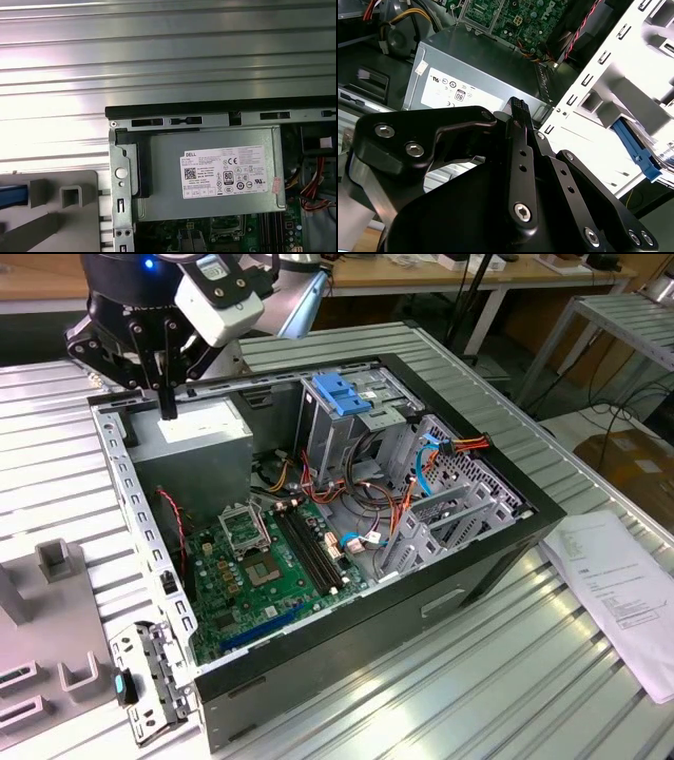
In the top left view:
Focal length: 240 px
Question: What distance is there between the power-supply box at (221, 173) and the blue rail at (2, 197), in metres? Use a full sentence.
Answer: distance from the power-supply box at (221, 173) to the blue rail at (2, 197) is roughly 0.254 metres

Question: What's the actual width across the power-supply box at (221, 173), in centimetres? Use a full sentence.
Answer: A gripper closing on the power-supply box at (221, 173) needs an opening of about 7.8 centimetres.

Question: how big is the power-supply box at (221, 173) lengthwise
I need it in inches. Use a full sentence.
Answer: Measured along its longest side, the power-supply box at (221, 173) is about 4.7 inches.

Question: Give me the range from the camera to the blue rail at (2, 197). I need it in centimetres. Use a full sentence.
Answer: The distance from the camera to the blue rail at (2, 197) is 27.9 centimetres.

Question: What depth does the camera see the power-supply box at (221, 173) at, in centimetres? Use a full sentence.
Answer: In camera coordinates, the power-supply box at (221, 173) has a depth of 21.7 centimetres.

